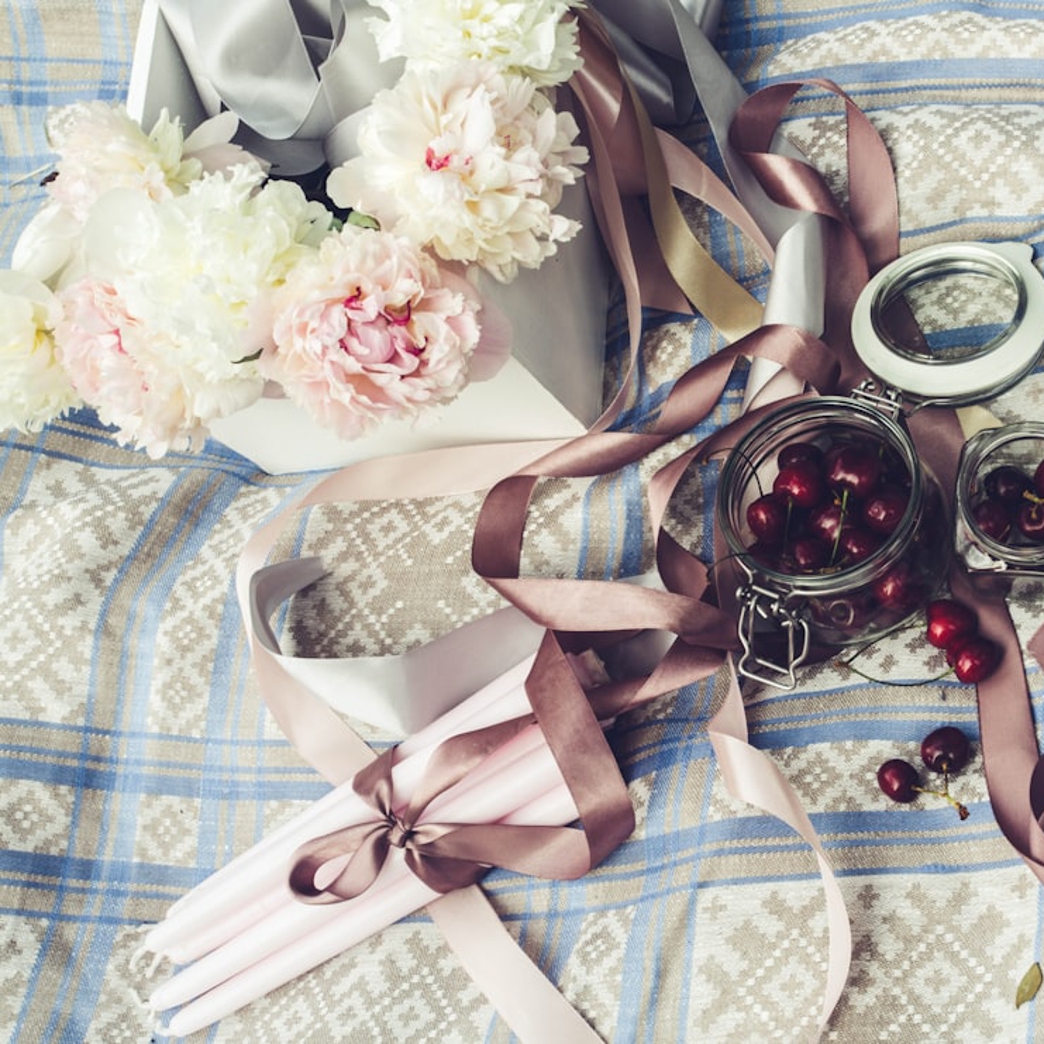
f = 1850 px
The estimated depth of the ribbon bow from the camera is 84 centimetres.
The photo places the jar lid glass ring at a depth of 88 centimetres.
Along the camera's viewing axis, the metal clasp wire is 83 centimetres out.
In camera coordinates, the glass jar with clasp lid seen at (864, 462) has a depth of 83 centimetres.
